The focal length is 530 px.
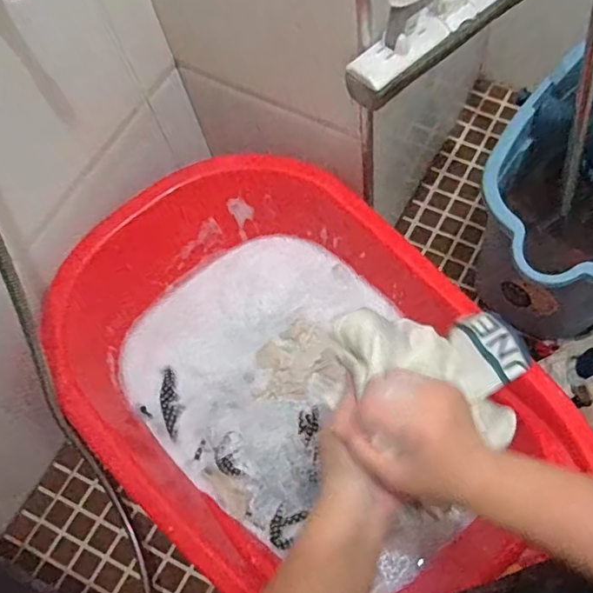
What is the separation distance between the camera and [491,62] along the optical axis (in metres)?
1.154

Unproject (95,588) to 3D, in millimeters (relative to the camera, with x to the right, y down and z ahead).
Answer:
(-316, 461, 804)

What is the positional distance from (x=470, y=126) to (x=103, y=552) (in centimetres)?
106.2

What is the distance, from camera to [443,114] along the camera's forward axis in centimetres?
115.5

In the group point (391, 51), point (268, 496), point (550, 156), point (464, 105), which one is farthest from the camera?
point (464, 105)

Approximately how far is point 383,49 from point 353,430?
446 millimetres

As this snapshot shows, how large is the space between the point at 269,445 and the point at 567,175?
585 mm

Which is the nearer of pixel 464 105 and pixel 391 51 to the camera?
pixel 391 51

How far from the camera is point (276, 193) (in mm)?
846

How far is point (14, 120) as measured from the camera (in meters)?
0.677

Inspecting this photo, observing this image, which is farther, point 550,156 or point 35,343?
point 550,156

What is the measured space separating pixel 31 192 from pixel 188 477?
40.0 centimetres

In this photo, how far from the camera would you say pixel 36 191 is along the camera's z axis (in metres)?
0.723

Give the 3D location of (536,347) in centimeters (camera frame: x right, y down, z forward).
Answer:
(40.3, 8.8, 84.7)

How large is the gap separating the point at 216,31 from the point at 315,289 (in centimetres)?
35.6

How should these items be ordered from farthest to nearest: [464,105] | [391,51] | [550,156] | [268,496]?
[464,105], [550,156], [268,496], [391,51]

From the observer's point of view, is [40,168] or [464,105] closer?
[40,168]

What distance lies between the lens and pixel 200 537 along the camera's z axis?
61.2 centimetres

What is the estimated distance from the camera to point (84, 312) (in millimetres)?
792

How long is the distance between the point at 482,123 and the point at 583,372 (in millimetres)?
603

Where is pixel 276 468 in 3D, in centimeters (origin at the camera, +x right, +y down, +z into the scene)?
(-2.7, 24.7, 72.6)

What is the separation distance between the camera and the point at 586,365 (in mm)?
768

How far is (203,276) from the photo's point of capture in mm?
878
